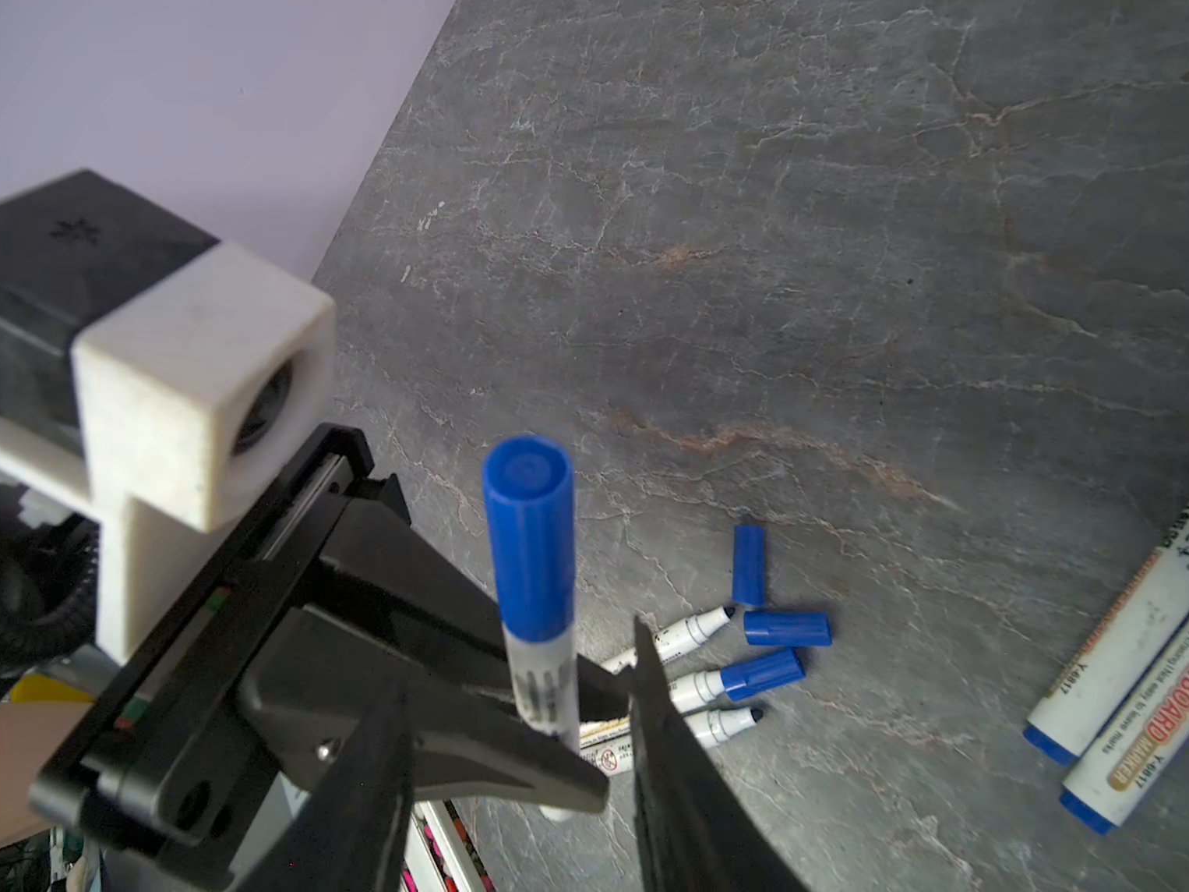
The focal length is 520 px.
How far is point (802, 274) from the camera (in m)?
0.275
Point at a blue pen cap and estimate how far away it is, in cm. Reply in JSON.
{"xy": [524, 552], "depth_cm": 8.1}
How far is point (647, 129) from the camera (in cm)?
36.1
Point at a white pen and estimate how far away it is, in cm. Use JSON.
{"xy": [732, 724], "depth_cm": 23.6}
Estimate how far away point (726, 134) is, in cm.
32.3
